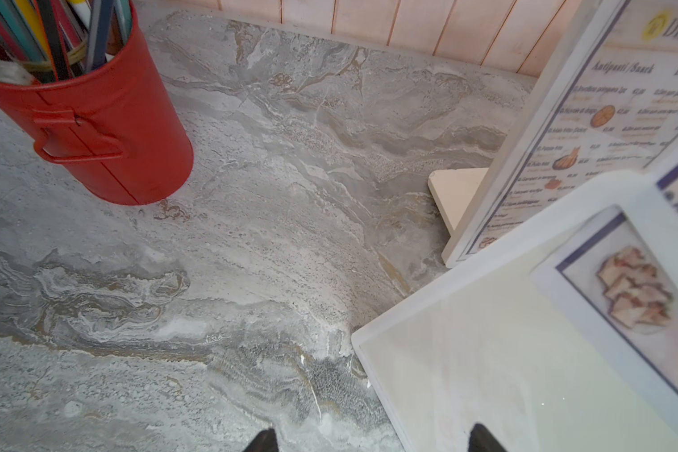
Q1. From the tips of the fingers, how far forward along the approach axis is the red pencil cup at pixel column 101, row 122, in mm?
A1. About 139 mm.

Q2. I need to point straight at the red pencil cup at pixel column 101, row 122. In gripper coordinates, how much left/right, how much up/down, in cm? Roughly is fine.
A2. 17 cm left; 8 cm up.

